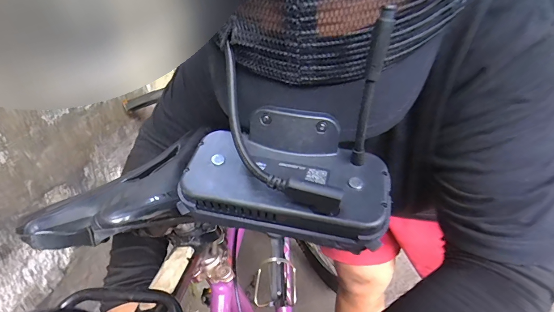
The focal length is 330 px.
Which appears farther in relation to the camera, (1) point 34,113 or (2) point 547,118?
(1) point 34,113

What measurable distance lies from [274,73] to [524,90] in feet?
0.67

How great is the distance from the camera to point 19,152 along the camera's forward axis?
0.44 m

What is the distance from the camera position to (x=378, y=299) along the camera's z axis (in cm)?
74.0

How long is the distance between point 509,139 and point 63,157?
602 mm

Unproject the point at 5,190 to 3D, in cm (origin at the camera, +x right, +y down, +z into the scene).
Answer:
(-33.6, 4.3, 40.6)

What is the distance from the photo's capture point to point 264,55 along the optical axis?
165 millimetres

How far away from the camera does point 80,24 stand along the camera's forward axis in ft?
2.06

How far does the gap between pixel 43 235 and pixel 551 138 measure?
0.37 meters

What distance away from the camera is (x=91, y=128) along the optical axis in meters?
0.64

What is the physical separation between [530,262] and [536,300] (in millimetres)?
29

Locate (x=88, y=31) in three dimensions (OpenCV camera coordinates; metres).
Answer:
(-0.368, -0.243, 0.643)

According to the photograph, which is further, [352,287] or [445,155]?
[352,287]

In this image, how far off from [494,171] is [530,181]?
0.03 metres

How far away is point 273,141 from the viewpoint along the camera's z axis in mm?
177

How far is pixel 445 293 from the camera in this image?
0.27 meters

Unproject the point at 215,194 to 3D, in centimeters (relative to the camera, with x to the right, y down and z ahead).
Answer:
(-3.0, 1.9, 16.2)

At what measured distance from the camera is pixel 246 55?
171mm

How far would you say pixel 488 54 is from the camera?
9.55 inches

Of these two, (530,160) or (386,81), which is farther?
(530,160)

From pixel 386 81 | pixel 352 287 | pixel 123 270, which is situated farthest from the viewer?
pixel 352 287

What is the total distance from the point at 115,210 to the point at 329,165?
0.14 m

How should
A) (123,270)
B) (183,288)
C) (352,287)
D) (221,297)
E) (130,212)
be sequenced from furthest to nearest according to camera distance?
(352,287) > (221,297) > (123,270) > (183,288) > (130,212)
